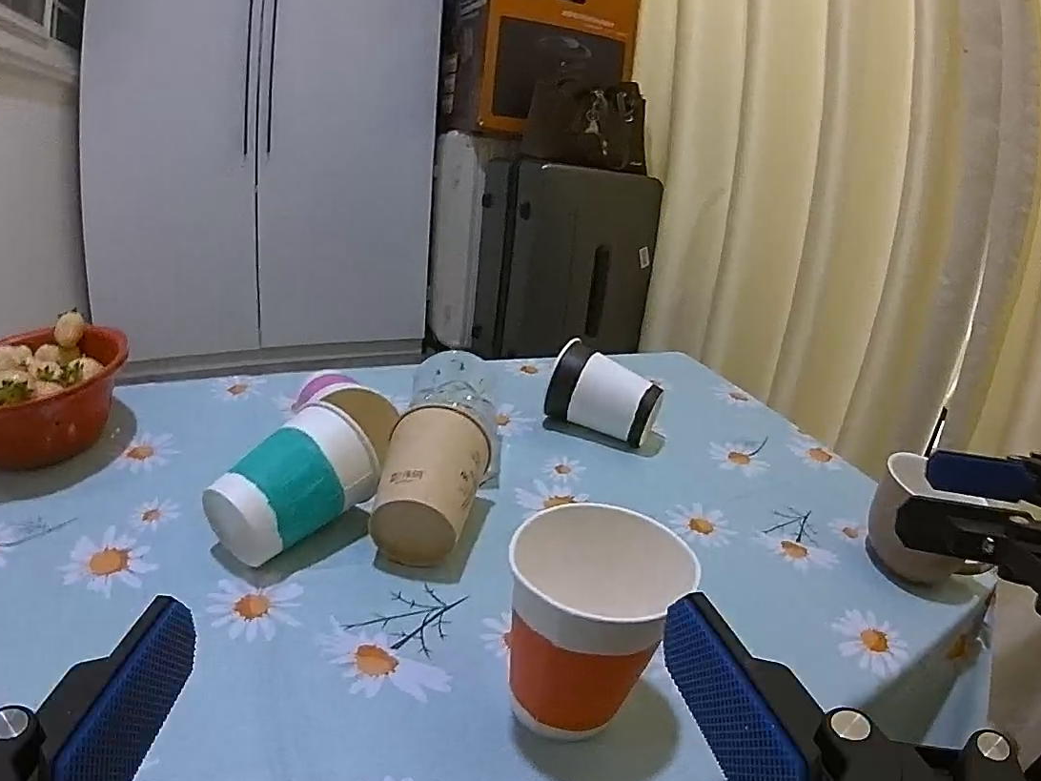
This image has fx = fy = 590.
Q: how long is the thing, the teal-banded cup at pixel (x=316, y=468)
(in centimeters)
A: 10.8 cm.
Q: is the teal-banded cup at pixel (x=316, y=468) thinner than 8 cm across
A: Yep.
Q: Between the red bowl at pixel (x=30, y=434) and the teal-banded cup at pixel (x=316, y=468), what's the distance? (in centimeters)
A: 23.6 cm.
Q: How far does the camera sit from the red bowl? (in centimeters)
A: 36.4 cm.
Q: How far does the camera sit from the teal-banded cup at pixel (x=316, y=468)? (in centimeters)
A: 33.2 cm.
